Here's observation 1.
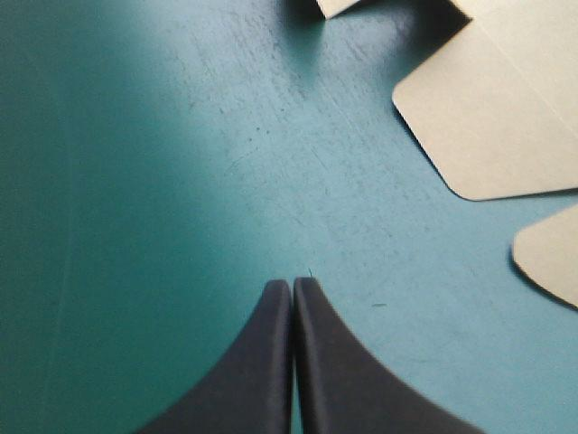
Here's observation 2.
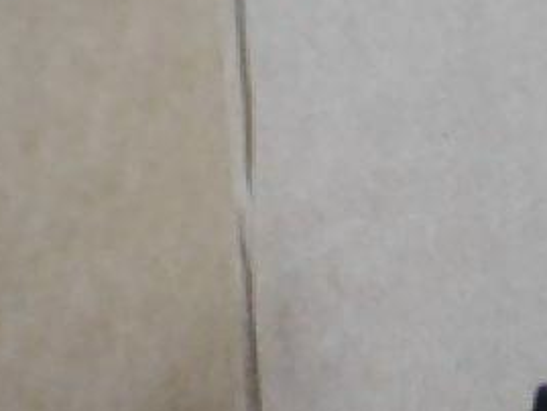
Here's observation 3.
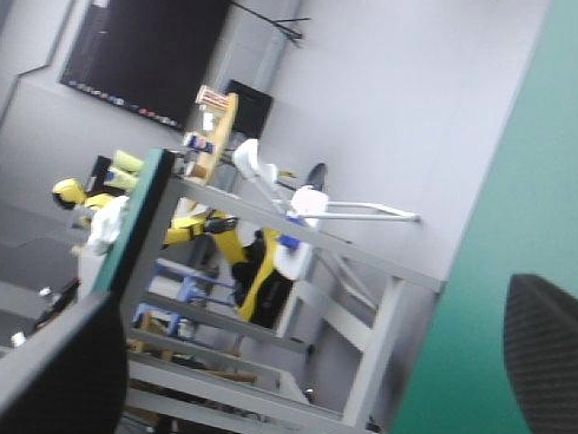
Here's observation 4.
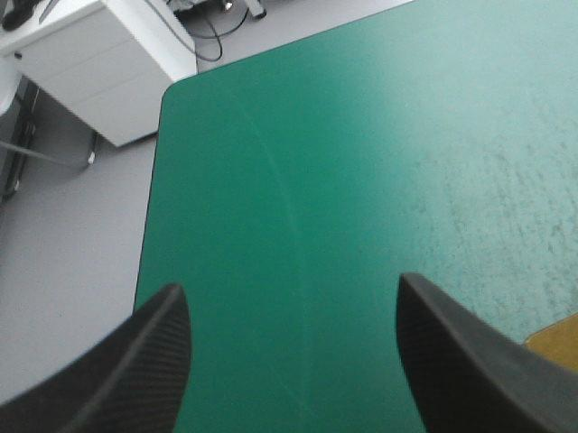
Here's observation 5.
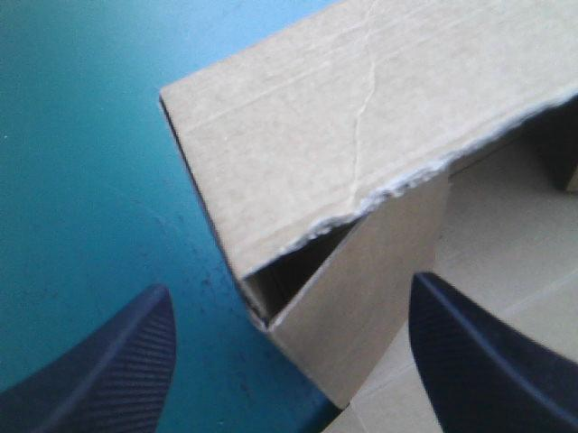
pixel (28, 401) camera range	69 millimetres.
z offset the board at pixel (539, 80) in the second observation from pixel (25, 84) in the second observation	51 millimetres.
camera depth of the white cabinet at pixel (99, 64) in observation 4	1467 millimetres.
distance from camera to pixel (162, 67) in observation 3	6075 millimetres.
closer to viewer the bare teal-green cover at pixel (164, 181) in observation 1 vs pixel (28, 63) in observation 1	The bare teal-green cover at pixel (164, 181) in observation 1.
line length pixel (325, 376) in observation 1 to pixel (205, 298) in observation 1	256 millimetres.
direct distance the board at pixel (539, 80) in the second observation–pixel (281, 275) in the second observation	57 millimetres.
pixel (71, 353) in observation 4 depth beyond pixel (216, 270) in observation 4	997 millimetres.
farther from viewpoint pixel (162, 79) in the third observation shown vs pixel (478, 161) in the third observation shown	Pixel (162, 79) in the third observation shown.
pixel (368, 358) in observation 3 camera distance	2111 millimetres.
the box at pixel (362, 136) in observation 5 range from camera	135 millimetres.
